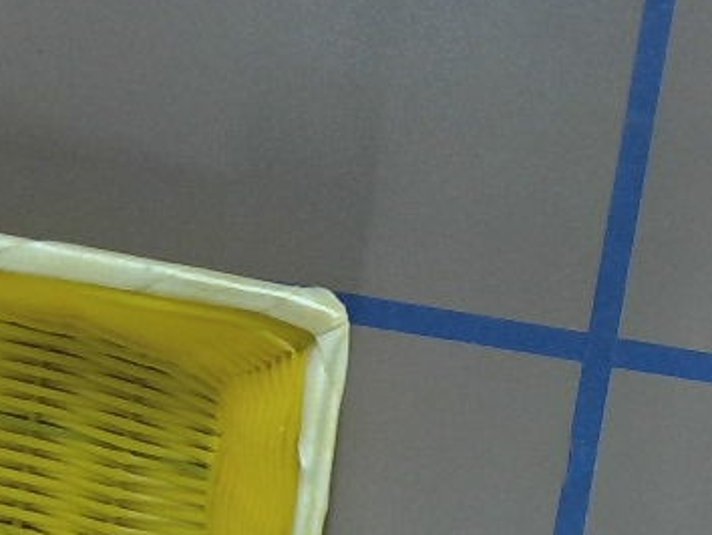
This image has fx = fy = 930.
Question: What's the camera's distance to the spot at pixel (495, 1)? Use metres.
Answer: 0.319 metres or so.

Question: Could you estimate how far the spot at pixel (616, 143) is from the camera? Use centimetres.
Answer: Looks like 31.5 centimetres.

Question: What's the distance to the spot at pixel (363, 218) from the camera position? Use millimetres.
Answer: Looks like 316 millimetres.

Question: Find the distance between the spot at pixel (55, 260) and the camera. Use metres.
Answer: It's 0.242 metres away.

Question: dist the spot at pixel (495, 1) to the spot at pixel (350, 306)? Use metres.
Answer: They're about 0.116 metres apart.

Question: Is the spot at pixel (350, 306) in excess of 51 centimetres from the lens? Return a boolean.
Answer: false

